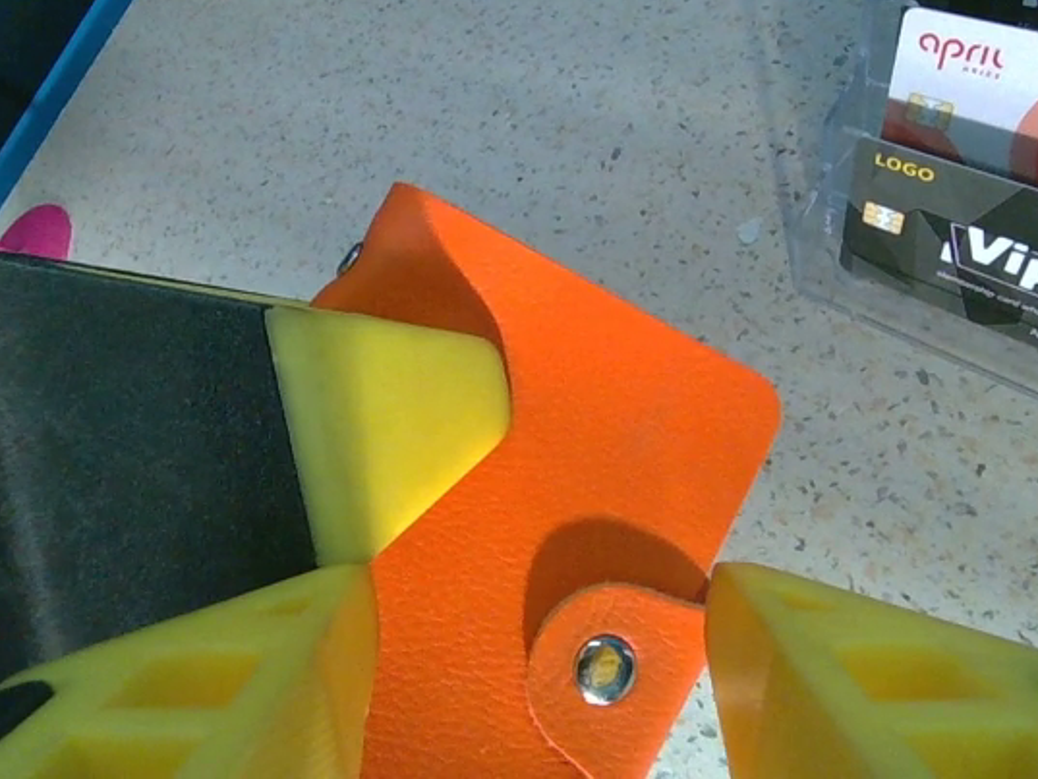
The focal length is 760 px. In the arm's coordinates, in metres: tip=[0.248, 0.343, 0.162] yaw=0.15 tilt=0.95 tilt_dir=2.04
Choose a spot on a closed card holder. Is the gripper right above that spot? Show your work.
Closed card holder: pixel (584, 433)
Going straight down, the gripper lands at: (599, 612)
Error right in the image ~ 0.001 m
Error up in the image ~ 0.026 m
Image right, in the arm's axes = (cos(yaw), sin(yaw)) = (cos(0.15), sin(0.15)) = (0.989, 0.149)
Image up, in the arm's axes = (-sin(yaw), cos(yaw)) = (-0.149, 0.989)
Move = error right * image right + error up * image up = 0.001 * (0.989, 0.149) + 0.026 * (-0.149, 0.989) = (-0.003, 0.026) m
New position = tip + move = (0.248, 0.343) + (-0.003, 0.026) = (0.245, 0.369) m
Length of the move = sqrt((-0.003)**2 + 0.026**2) = 0.026 m
Lined up (within 0.02 m)? 0.026 >= 0.02, so no
